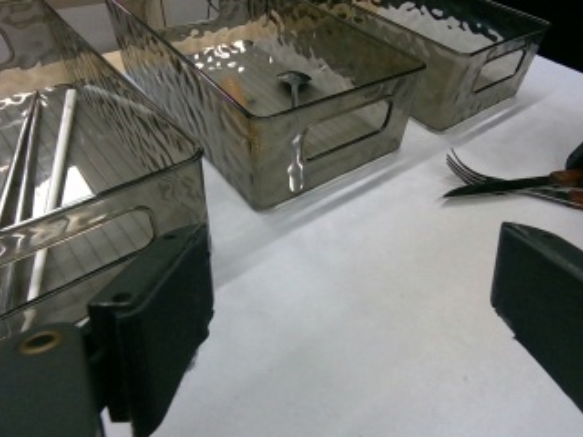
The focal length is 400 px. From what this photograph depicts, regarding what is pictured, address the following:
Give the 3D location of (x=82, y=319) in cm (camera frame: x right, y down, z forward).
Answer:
(-10.9, 5.3, 21.7)

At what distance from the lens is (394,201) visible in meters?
0.295

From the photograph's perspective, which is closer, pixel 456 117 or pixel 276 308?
pixel 276 308

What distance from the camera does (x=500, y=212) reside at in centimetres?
29.2

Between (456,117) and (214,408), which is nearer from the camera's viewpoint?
(214,408)

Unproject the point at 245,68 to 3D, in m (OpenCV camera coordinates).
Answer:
(-0.049, -0.162, 0.431)

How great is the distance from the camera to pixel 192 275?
88 millimetres

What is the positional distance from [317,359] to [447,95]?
0.255m

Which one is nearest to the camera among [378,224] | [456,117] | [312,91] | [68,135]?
[378,224]

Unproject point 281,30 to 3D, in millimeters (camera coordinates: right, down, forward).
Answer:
(-10, -200, 421)

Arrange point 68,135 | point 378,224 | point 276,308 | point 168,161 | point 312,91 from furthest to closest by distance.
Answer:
point 312,91 → point 68,135 → point 378,224 → point 168,161 → point 276,308

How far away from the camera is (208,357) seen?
8.16 inches

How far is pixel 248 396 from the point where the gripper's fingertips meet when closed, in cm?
12.0

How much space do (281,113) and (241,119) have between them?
25mm

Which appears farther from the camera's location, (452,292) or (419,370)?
(452,292)

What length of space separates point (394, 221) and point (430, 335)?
90 mm

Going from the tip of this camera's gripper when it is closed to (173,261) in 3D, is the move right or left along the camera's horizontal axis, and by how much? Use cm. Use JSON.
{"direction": "left", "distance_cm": 4.2}

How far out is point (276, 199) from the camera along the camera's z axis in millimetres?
278

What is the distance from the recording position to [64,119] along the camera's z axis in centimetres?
33.8

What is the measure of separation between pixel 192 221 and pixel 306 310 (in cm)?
8.2

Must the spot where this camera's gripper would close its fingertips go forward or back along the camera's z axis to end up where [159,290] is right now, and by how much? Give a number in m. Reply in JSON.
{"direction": "back", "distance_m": 0.040}

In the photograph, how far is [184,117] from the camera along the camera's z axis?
0.322 metres

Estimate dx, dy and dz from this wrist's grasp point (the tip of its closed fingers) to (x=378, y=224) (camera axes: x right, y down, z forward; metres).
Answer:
(0.043, -0.003, 0.165)

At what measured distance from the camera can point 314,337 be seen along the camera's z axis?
0.710 feet

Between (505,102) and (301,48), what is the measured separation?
0.228m

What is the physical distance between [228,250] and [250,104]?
0.574ft

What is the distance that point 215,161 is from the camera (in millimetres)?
304
